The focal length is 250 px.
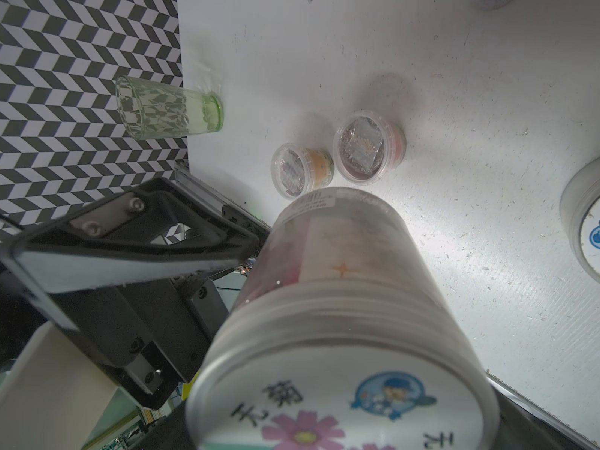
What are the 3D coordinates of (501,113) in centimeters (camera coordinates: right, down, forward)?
(18.7, -9.6, 21.9)

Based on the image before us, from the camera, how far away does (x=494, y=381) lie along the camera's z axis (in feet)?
0.91

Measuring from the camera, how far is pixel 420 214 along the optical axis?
0.946ft

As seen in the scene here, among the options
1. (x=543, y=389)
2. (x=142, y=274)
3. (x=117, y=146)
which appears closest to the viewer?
(x=142, y=274)

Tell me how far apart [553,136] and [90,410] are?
0.37 meters

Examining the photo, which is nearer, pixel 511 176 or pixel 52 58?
pixel 511 176

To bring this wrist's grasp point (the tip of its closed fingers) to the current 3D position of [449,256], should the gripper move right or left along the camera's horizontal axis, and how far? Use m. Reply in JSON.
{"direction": "right", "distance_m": 0.165}

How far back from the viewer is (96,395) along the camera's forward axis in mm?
142

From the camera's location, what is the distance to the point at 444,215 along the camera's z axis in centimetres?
27.2

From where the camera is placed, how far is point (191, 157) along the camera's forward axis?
0.58m

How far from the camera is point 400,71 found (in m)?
0.27

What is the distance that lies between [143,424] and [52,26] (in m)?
1.20

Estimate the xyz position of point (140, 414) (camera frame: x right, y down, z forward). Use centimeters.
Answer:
(-58.8, 65.7, 97.1)

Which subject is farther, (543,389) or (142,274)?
(543,389)

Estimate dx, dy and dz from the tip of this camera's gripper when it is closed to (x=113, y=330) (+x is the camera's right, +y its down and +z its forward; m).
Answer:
(-0.105, -0.003, 0.045)

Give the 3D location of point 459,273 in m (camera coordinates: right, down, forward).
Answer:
(0.187, 0.053, 0.274)

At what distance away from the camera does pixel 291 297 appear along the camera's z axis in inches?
2.35

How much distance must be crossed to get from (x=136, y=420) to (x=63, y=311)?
123.0cm

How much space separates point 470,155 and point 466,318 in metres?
0.18

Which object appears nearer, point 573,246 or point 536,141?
point 573,246

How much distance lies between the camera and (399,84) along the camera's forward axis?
0.27m

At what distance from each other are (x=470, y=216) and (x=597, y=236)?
0.386 feet

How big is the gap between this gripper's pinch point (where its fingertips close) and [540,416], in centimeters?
34.1

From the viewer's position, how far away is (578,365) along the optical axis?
0.22 meters

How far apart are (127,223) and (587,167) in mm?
325

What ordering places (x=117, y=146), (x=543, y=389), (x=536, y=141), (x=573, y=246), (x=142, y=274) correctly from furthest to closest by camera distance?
(x=117, y=146)
(x=543, y=389)
(x=536, y=141)
(x=573, y=246)
(x=142, y=274)

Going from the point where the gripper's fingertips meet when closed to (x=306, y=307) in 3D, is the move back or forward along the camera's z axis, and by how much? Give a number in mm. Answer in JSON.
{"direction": "back", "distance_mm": 37}
